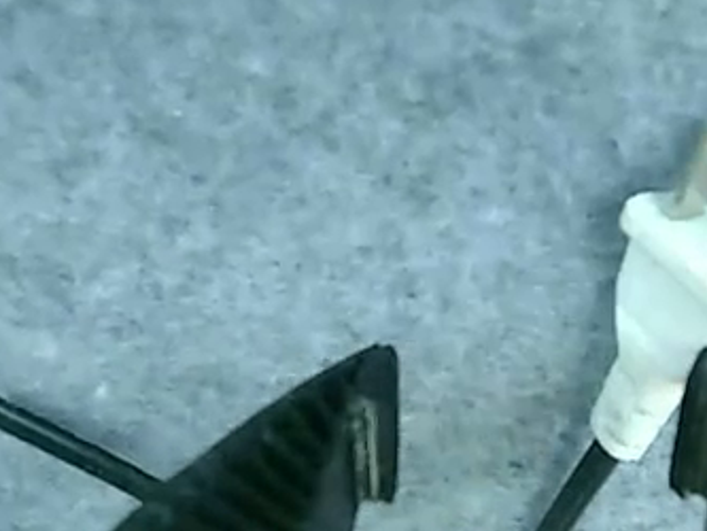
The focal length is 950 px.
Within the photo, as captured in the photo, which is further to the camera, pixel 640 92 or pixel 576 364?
pixel 576 364

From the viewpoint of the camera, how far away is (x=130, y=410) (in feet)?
0.528

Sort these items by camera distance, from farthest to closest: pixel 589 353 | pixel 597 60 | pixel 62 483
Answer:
1. pixel 62 483
2. pixel 589 353
3. pixel 597 60

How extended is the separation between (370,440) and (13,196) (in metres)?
0.064

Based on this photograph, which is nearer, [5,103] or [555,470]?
[5,103]

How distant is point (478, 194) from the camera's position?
0.128m

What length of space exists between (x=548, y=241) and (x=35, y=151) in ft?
0.233

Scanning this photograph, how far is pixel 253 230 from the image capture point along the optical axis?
0.138m

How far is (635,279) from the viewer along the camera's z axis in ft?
0.429

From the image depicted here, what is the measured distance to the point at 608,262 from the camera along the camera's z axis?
131mm

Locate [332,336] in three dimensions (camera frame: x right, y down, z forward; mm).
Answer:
(-3, 11, 146)

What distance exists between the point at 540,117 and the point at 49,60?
6.3 cm

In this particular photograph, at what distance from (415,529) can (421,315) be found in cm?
4.6

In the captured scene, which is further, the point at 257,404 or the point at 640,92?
the point at 257,404

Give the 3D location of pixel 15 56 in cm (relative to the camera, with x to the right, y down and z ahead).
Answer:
(-4.3, -2.7, 12.8)

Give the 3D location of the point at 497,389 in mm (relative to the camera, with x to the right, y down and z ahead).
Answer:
(22, 19, 147)

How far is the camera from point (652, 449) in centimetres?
14.9

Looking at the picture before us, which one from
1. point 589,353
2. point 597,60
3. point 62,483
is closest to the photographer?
point 597,60

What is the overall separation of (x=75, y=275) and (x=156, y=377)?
2.1cm

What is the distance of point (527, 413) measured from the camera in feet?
0.487

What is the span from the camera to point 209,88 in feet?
0.414

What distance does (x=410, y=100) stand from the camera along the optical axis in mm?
122

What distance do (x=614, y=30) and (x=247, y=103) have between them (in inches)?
1.89
